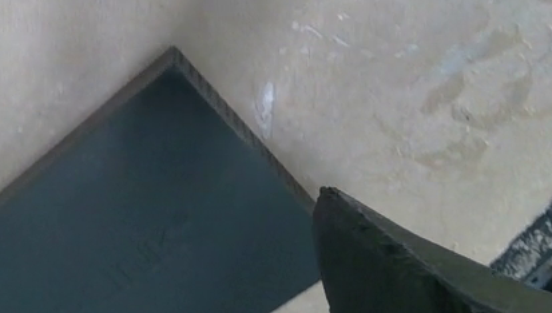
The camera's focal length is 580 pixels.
The distance between the lens and the spot at pixel 39,190 is 193 mm.
The distance from the camera to the spot at pixel 227,212 is 210 mm.
A straight line from the spot at pixel 227,212 to the spot at pixel 39,190 would be 68 mm long.
The depth of the spot at pixel 28,100 exceeds that of the spot at pixel 408,238 by 89 mm.
Seen from the camera, the spot at pixel 205,72 lies at a depth of 209 mm.
